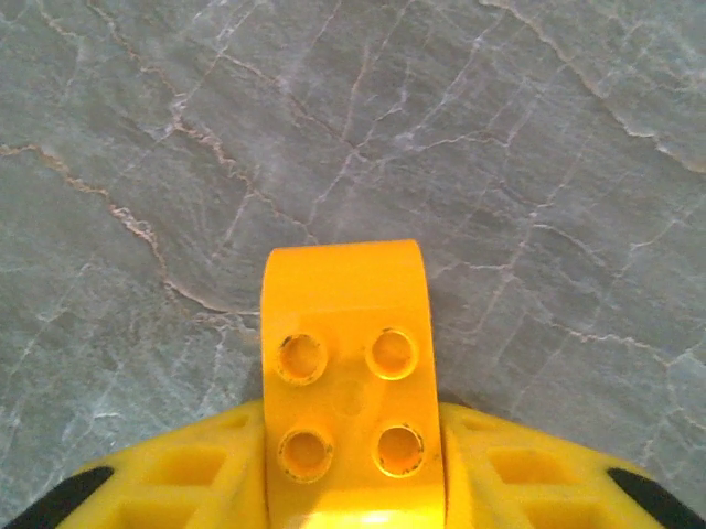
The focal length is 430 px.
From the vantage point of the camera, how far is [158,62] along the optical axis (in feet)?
0.362

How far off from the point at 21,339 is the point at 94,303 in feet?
0.062

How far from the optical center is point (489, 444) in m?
0.071

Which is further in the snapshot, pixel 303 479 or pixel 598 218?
pixel 598 218

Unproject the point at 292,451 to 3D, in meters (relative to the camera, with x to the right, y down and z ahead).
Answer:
(-0.012, 0.034, 0.077)

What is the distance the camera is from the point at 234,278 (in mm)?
101

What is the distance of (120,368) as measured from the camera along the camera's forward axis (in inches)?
3.90

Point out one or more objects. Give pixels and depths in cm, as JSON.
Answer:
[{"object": "yellow brick", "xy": [348, 375], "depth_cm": 7.7}]

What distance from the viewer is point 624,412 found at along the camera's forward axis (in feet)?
0.308

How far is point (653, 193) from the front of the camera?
10.1 cm

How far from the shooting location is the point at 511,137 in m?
0.104

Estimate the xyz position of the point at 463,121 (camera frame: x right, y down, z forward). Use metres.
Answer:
(0.026, -0.034, 0.105)

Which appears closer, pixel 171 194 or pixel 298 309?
pixel 298 309

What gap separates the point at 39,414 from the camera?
0.322 ft

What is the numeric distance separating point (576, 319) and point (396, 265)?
0.152ft

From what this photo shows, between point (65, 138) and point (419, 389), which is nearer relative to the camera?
point (419, 389)

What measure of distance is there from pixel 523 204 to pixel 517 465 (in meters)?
0.058

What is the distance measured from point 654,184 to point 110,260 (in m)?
0.131
